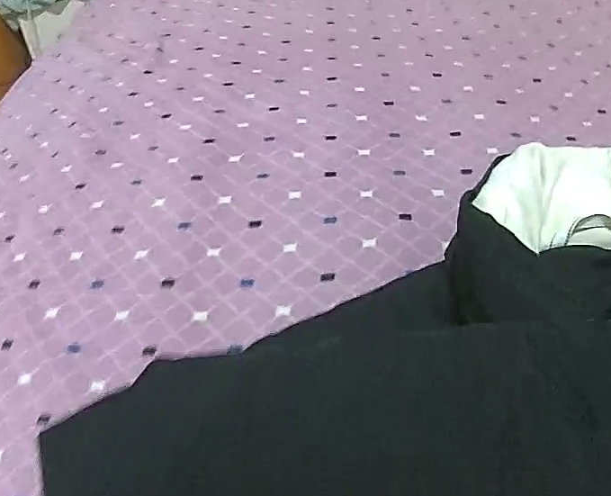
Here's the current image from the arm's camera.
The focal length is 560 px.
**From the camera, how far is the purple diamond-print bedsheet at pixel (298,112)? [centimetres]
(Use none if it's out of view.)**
45.5

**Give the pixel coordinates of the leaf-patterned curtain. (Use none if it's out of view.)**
none

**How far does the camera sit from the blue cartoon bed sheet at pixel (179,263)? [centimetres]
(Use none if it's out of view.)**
none

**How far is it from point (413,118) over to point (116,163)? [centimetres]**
23.9

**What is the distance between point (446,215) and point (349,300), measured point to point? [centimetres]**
10.9

